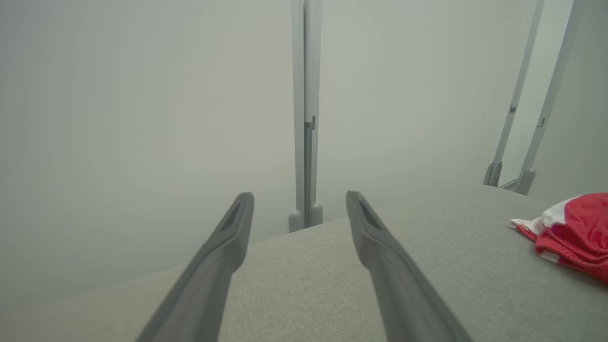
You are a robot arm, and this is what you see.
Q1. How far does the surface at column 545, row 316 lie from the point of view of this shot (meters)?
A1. 0.213

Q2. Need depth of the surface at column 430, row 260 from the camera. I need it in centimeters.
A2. 29.3

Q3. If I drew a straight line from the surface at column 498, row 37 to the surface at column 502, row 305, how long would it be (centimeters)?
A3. 101.4

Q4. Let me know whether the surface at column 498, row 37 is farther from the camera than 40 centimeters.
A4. Yes

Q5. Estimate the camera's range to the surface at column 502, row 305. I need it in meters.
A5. 0.227

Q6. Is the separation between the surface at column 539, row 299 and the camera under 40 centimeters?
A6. Yes

